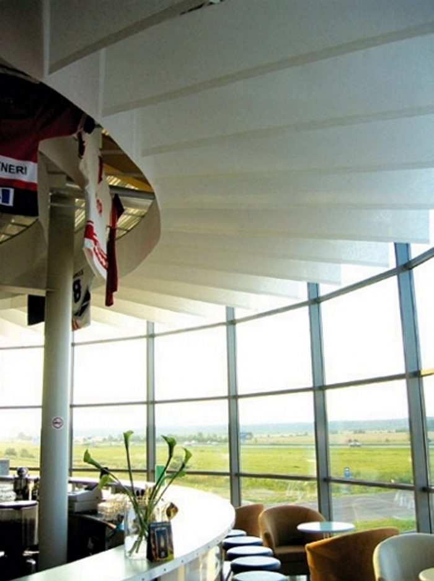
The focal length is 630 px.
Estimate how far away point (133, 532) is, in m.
3.129
